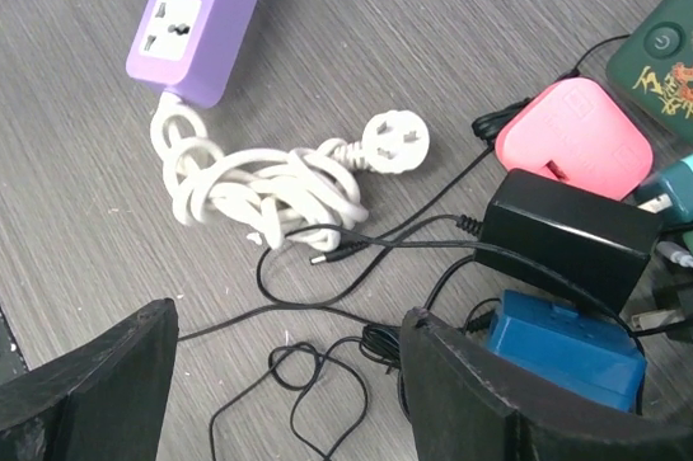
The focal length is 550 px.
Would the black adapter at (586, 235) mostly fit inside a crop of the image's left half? no
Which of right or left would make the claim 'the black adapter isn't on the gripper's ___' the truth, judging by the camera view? left
